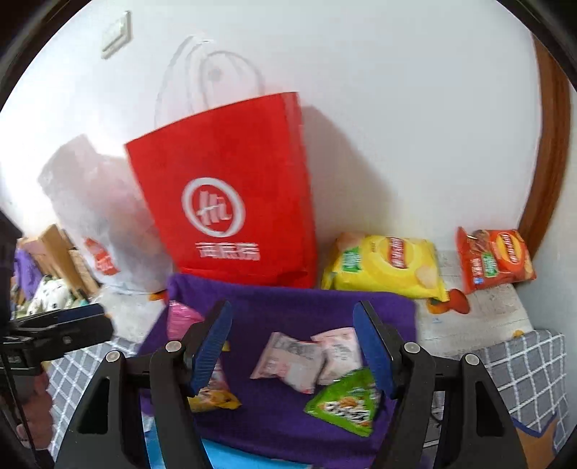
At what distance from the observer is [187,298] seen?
31.4 centimetres

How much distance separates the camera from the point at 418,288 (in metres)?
0.274

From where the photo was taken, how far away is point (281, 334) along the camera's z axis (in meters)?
0.261

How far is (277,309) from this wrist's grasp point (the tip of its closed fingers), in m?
0.176

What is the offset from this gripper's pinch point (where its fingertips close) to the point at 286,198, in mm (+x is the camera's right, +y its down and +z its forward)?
(-9, -86, 101)

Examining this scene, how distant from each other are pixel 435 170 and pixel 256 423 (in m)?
0.415

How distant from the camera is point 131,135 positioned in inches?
11.56

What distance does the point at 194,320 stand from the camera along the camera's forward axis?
23.7 centimetres

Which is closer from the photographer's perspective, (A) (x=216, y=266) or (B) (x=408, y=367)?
(B) (x=408, y=367)

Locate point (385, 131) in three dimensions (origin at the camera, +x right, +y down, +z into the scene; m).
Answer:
(0.129, -0.160, 0.264)

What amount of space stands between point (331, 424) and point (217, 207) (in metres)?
0.275

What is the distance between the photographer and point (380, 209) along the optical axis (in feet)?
1.121

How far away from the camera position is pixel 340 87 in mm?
236

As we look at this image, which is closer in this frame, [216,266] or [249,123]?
[249,123]

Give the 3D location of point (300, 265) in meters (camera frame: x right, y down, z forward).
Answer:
(0.009, 0.026, 0.285)

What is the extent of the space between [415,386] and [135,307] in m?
0.452

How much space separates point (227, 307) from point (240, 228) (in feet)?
0.558

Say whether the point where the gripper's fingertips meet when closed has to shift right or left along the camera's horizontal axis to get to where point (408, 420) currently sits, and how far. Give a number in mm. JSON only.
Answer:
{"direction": "right", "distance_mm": 30}

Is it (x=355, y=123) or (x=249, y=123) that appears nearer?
(x=249, y=123)

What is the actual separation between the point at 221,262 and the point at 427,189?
340mm

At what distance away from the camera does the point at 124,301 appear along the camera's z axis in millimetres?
351

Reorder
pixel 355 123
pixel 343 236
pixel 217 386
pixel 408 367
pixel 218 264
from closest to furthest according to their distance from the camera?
pixel 408 367
pixel 217 386
pixel 355 123
pixel 218 264
pixel 343 236

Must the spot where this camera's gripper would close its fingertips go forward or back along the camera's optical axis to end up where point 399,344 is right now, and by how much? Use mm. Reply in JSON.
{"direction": "back", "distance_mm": 52}

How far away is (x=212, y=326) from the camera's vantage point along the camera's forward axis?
8.9cm

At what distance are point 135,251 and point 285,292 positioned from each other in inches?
10.24

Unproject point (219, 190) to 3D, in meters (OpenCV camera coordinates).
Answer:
(-0.085, -0.063, 0.240)

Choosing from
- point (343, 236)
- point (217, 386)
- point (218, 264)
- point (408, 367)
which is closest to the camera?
point (408, 367)
